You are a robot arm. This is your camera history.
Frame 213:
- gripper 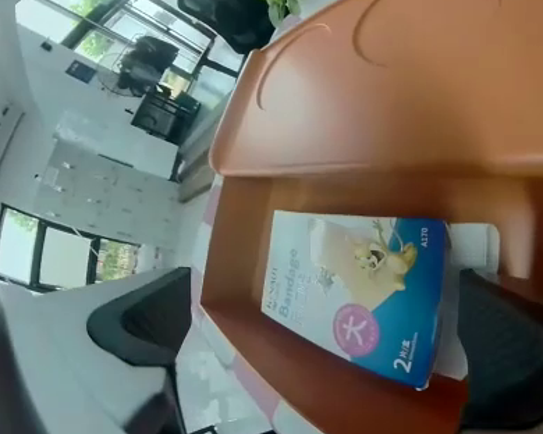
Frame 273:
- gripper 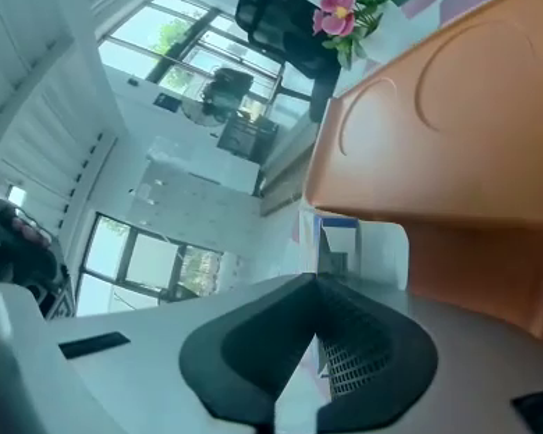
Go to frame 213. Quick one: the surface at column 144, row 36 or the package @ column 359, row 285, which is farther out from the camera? surface at column 144, row 36
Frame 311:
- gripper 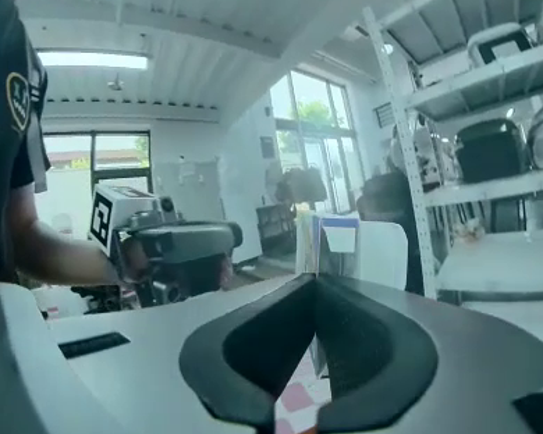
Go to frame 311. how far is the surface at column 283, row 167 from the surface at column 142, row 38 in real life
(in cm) 342.8
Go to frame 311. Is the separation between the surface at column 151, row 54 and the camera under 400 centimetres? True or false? True
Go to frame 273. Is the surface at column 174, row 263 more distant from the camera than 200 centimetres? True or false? True
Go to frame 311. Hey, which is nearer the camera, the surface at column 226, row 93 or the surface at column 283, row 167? surface at column 226, row 93
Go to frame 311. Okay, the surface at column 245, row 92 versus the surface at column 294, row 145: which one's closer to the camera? surface at column 245, row 92
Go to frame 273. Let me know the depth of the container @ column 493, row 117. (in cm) 5.9
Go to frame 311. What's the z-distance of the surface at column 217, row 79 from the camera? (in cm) 263.8
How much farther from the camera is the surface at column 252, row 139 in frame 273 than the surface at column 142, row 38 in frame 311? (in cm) 215.1
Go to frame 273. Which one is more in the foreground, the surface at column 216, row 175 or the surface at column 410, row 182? surface at column 410, row 182
